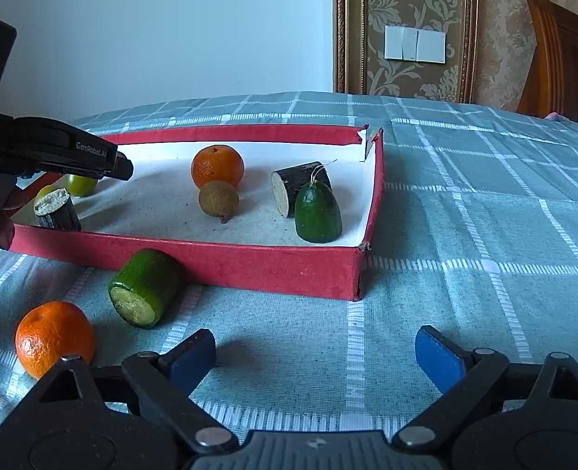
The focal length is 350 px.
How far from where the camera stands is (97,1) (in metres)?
0.64

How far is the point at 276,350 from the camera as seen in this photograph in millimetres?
154

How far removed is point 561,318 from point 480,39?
0.97m

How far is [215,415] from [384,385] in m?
0.07

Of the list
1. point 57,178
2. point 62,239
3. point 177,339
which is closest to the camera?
point 177,339

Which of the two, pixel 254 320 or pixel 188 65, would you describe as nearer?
pixel 254 320

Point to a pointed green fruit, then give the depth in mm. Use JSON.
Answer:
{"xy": [318, 212], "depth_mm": 208}

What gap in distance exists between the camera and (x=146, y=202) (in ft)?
0.91

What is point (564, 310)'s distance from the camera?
0.505ft

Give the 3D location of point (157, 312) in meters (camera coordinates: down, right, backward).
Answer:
(0.037, -0.066, -0.161)

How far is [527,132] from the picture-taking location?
43.9 centimetres

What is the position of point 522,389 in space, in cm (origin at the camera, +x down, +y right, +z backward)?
(4.1, 6.2, -7.0)

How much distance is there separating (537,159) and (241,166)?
35.5cm

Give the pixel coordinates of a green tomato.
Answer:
[80,183]

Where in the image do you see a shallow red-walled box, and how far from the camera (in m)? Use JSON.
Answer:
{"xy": [245, 261], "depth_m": 0.172}

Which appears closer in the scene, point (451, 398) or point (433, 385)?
point (451, 398)

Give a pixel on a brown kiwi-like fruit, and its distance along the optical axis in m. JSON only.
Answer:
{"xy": [219, 200], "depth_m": 0.239}

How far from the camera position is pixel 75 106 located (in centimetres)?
78.8

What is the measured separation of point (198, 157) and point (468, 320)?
0.747 feet

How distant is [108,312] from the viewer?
17.8cm

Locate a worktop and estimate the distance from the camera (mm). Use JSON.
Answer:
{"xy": [504, 267], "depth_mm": 190}

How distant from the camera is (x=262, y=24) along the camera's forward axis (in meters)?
0.75
